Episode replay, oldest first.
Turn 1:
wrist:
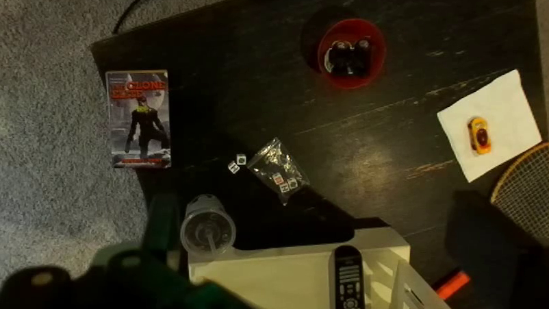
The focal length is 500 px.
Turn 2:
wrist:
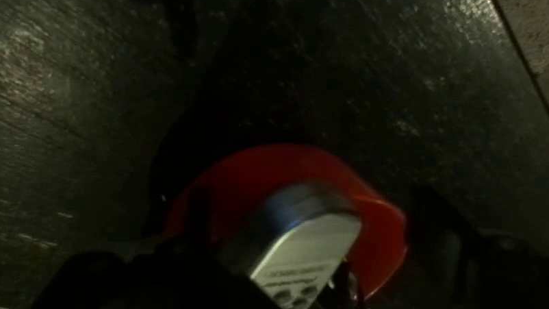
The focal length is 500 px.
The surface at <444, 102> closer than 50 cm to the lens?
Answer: yes
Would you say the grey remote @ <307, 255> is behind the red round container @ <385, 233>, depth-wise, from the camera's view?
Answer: no
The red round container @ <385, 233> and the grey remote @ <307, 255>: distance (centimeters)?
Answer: approx. 7.0 cm
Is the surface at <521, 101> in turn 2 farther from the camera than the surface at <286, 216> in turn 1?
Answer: no
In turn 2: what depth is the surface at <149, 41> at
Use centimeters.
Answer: approx. 17.5 cm
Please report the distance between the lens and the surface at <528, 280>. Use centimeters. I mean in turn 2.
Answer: approx. 10.6 cm
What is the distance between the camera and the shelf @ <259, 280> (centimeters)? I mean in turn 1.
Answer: approx. 92.8 cm
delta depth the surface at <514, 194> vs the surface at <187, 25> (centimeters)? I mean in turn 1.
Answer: approx. 19.3 cm
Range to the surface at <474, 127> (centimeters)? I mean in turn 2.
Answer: approx. 28.2 cm
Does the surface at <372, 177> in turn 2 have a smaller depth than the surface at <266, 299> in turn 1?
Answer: yes
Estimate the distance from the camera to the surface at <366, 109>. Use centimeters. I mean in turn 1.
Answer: approx. 97.1 cm
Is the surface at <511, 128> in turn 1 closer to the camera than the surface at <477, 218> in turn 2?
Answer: no
